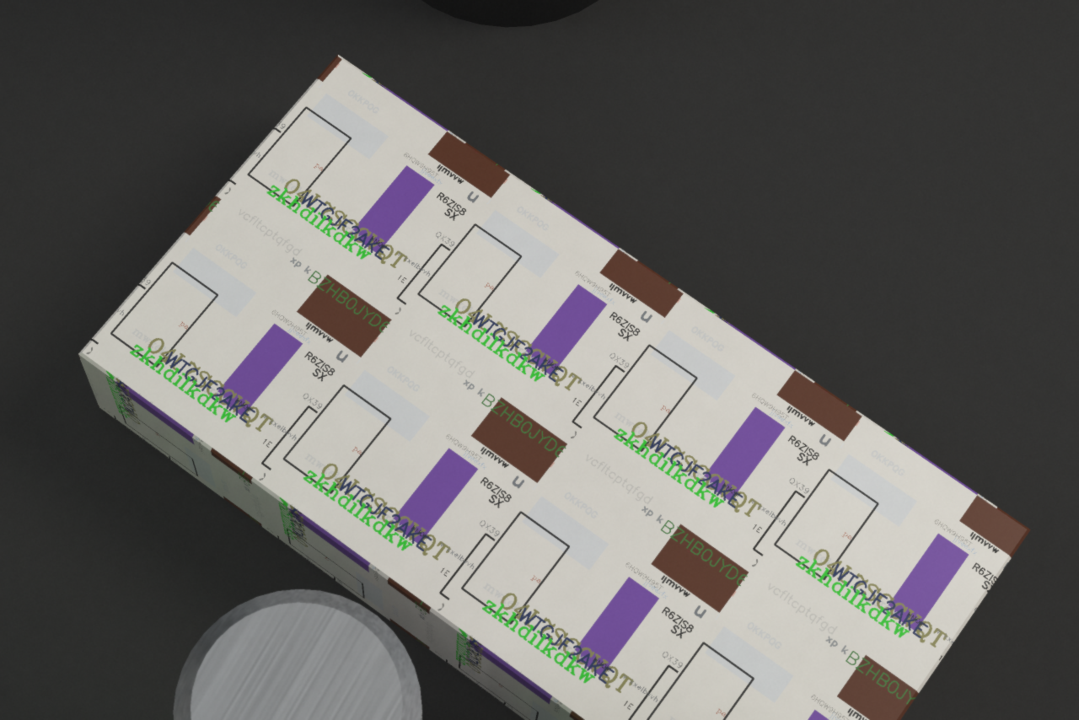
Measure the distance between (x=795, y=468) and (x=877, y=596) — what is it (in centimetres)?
4.0

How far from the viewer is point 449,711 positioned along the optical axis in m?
0.65

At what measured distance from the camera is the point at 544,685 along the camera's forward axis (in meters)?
0.61

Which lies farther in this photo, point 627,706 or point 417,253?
point 417,253

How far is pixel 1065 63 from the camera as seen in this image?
723mm

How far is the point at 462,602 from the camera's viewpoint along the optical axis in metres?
0.61

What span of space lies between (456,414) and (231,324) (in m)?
0.07

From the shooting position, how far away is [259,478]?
621 millimetres

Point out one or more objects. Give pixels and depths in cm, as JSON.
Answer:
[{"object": "box", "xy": [535, 439], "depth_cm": 62.8}]

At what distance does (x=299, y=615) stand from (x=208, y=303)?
144mm

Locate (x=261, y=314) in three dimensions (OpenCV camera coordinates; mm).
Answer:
(-74, -12, 637)

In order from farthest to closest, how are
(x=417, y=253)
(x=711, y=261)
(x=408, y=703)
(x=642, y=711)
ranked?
(x=711, y=261) > (x=417, y=253) > (x=642, y=711) > (x=408, y=703)

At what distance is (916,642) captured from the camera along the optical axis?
61.4 centimetres

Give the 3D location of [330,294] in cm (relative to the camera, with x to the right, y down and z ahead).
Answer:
(-5.6, -1.7, 64.0)

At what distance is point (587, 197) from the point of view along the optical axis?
0.70 metres

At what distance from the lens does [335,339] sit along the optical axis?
0.64 metres

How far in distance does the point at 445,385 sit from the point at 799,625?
11.1 cm
